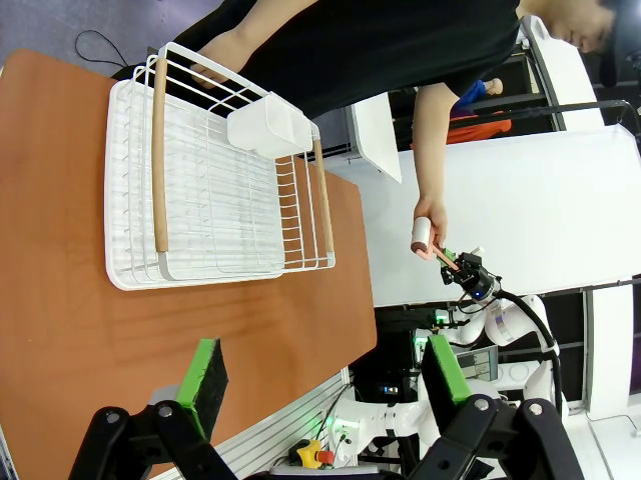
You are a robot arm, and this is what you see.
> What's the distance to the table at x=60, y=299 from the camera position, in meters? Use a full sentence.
Looking through the camera, the table at x=60, y=299 is about 0.343 meters away.
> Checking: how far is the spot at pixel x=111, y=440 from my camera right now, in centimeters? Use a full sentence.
In this image, the depth of the spot at pixel x=111, y=440 is roughly 8.0 centimeters.
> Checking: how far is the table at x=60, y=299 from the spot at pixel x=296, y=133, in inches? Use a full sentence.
Taking depth into account, the table at x=60, y=299 and the spot at pixel x=296, y=133 are 19.1 inches apart.
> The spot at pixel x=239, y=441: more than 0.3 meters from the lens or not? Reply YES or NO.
YES
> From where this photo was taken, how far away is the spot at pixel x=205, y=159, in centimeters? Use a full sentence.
From where the picture was taken, the spot at pixel x=205, y=159 is about 61.0 centimeters away.
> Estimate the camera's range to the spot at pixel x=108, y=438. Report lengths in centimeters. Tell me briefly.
The spot at pixel x=108, y=438 sits 8.0 centimeters from the camera.
